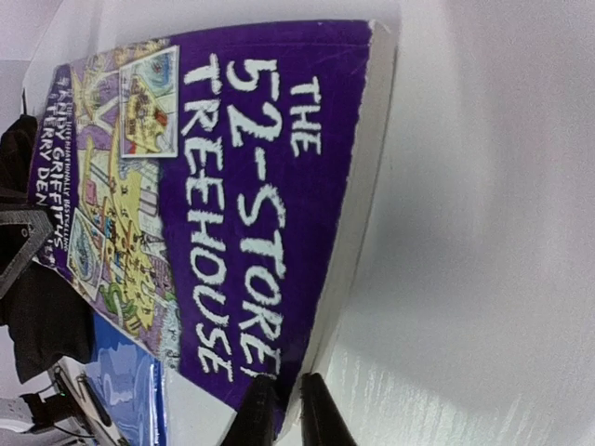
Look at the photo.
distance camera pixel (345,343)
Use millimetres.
roughly 107 millimetres

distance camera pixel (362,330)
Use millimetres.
roughly 103 millimetres

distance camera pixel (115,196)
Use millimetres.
roughly 122 millimetres

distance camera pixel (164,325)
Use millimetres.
roughly 115 millimetres

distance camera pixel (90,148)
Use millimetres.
roughly 129 millimetres

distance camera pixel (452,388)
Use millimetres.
roughly 85 millimetres

